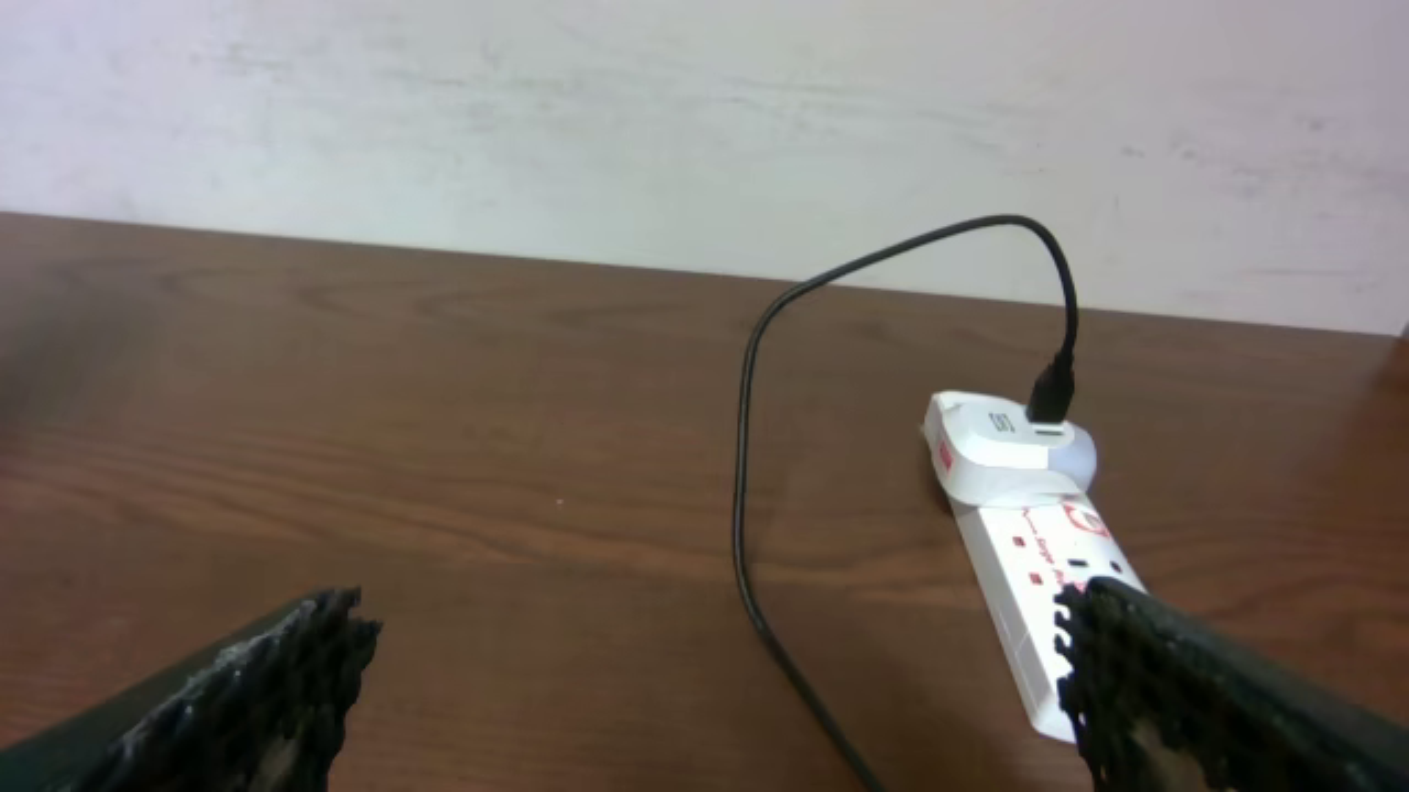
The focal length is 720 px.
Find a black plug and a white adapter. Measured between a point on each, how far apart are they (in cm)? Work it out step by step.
Black plug: at (1053, 386), depth ~ 33.5 cm
White adapter: at (1016, 465), depth ~ 32.2 cm
Difference across the image ~ 4.3 cm
Depth difference = 33.5 - 32.2 = 1.3 cm
Straight-line distance = sqrt(difference across the image**2 + depth difference**2) = sqrt(4.3**2 + 1.3**2) = 4.5 cm
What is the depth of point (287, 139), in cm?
57.9
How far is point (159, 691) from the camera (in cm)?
7.0
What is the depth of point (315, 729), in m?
0.09
